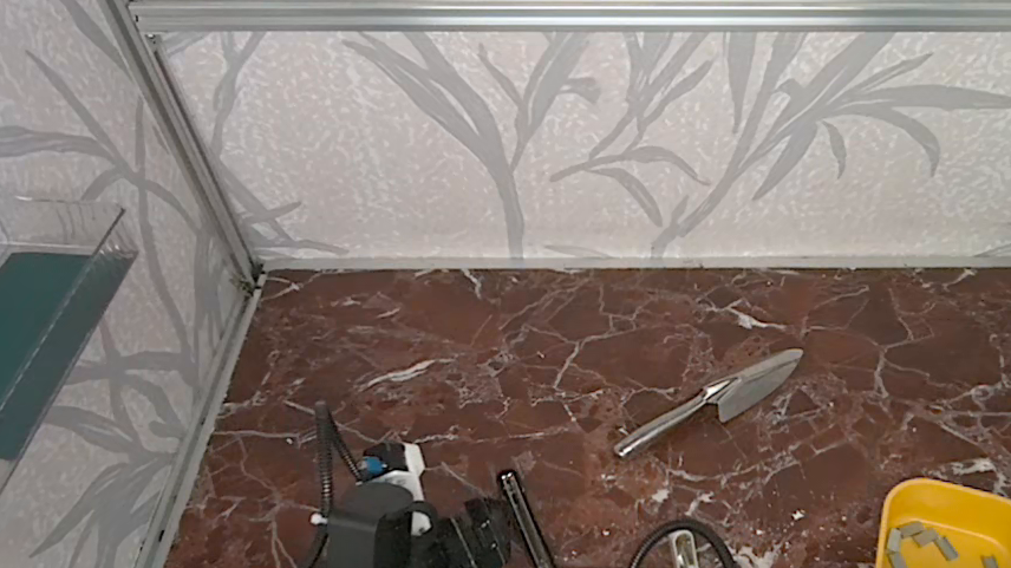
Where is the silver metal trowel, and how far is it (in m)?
(734, 393), 1.081 m
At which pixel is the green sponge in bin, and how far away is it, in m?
(5, 373), 0.642 m
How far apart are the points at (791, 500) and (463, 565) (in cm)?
40.4
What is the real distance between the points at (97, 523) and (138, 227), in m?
0.342
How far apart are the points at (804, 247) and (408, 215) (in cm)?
57.0
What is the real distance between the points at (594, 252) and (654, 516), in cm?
43.6
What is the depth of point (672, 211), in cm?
122.0
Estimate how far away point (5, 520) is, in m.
0.812
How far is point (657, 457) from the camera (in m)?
1.041
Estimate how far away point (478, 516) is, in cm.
80.2
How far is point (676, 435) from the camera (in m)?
1.050
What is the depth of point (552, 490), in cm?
101.0
